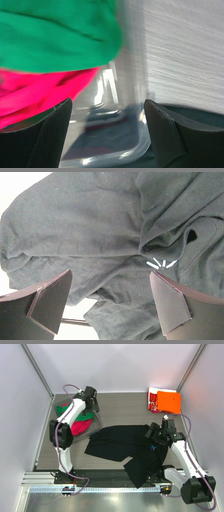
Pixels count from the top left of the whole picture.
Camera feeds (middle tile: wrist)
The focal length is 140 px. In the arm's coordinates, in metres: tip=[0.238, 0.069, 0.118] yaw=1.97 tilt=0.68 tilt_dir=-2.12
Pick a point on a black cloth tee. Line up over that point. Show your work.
Black cloth tee: pixel (87, 224)
Where the gripper would land: (135, 248)
Gap right in the picture: about -0.098 m
Gap up in the picture: about 0.035 m
Picture right, in the arm's axes = (cos(yaw), sin(yaw)) = (cos(1.97), sin(1.97)) = (-0.389, 0.921)
Picture up, in the arm's axes = (-sin(yaw), cos(yaw)) = (-0.921, -0.389)
Move = gap right * picture right + gap up * picture up = -0.098 * (-0.389, 0.921) + 0.035 * (-0.921, -0.389) = (0.006, -0.104) m
Goal = tip + move = (0.238, 0.069) + (0.006, -0.104) = (0.244, -0.035) m
Length of the move = sqrt(0.006^2 + (-0.104)^2) = 0.104 m
Already lined up (within 0.02 m)? 0.104 >= 0.02, so no
